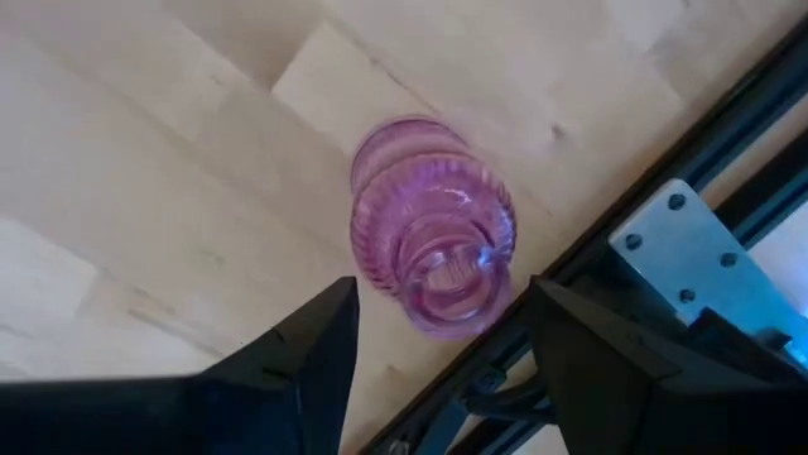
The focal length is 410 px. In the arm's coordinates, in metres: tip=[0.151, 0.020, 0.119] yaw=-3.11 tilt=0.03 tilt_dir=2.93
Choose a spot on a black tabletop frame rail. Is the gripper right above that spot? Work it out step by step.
Black tabletop frame rail: pixel (722, 135)
Where the gripper would land: (417, 180)
Offset right in the image ≈ 0.155 m
Offset up in the image ≈ 0.026 m
Image right, in the arm's axes = (cos(yaw), sin(yaw)) = (cos(-3.11), sin(-3.11)) = (-1.000, -0.032)
Image up, in the arm's axes = (-sin(yaw), cos(yaw)) = (0.032, -1.000)
Move = offset right * image right + offset up * image up = 0.155 * (-1.000, -0.032) + 0.026 * (0.032, -1.000) = (-0.154, -0.031) m
New position = tip + move = (0.151, 0.020) + (-0.154, -0.031) = (-0.003, -0.011) m
Distance to move = sqrt((-0.154)^2 + (-0.031)^2) = 0.157 m
Lined up (within 0.02 m)? 0.157 >= 0.02, so no
